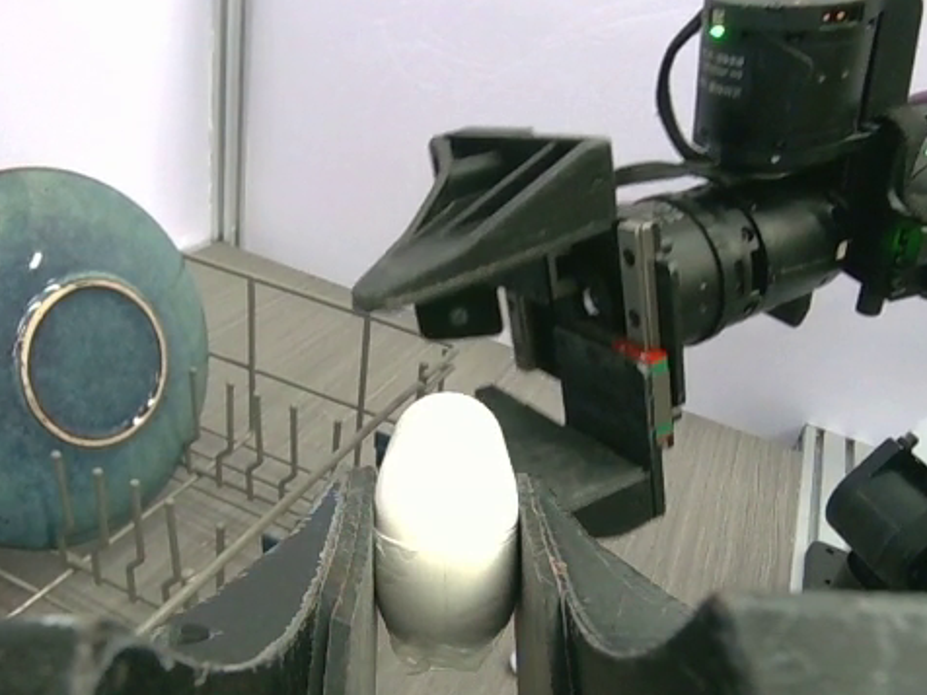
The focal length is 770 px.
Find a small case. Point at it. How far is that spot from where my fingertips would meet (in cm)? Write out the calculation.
Where the fingertips would meet: at (448, 493), depth: about 14.9 cm
Small case: at (446, 512), depth: about 11.9 cm
Forward = object depth - fingertip depth = 11.9 - 14.9 = -3.0 cm
Right of the fingertips: about 0.0 cm
Down from the fingertips: about -0.1 cm
Total distance = sqrt(forward^2 + right^2 + down^2) = sqrt((-3.0)^2 + 0.0^2 + (-0.1)^2) = 3.0 cm
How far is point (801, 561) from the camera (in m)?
0.600
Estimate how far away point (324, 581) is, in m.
0.092
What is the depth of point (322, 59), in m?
0.827
